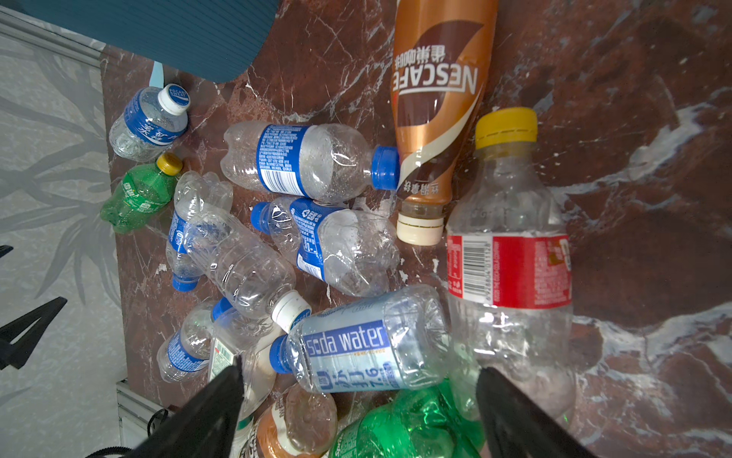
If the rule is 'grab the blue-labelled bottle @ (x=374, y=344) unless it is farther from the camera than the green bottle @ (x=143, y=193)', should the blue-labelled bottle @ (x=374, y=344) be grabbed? yes
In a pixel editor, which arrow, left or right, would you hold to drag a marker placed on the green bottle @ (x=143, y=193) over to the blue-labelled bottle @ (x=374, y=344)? right
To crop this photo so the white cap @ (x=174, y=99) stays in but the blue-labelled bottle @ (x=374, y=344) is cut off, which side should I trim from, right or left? right
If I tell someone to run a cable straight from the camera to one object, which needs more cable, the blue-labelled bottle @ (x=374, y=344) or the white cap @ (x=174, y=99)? the white cap
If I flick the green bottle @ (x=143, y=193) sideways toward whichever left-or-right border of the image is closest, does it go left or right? left
